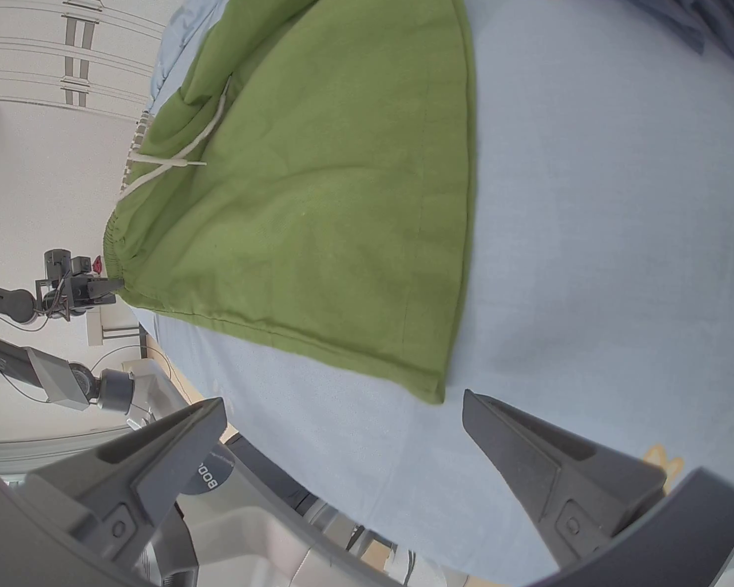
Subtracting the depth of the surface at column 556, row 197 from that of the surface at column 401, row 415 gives 0.043 meters.
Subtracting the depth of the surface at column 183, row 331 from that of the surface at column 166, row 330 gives 0.067 meters.
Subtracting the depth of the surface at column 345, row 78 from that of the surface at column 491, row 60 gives -0.042 meters.
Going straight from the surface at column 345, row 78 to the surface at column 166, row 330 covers 0.480 meters.
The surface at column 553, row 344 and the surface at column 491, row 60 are 0.133 meters apart.
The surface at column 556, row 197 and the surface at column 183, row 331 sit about 0.421 meters from each other.
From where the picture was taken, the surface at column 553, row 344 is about 0.091 meters away.
